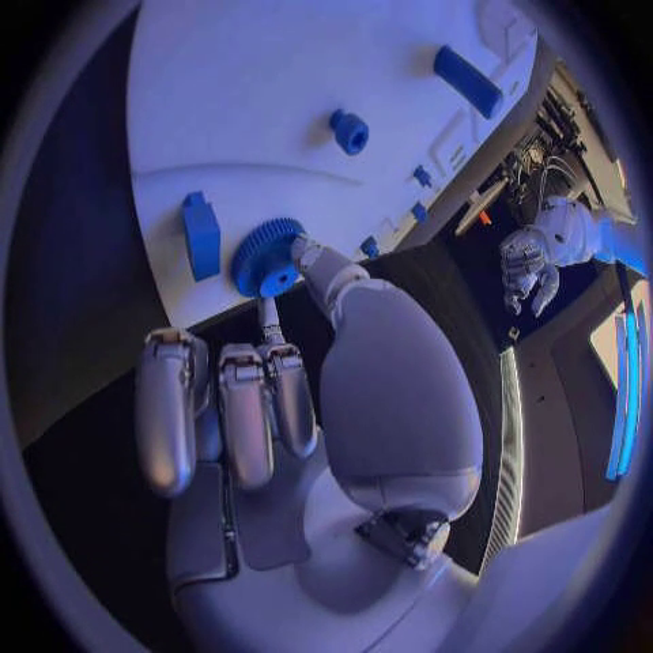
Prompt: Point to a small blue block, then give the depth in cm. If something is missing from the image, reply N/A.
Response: x=202, y=236, 5.4 centimetres

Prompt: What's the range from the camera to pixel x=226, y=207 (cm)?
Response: 7.6 centimetres

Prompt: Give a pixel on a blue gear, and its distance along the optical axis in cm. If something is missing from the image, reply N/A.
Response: x=265, y=257, 11.1 centimetres

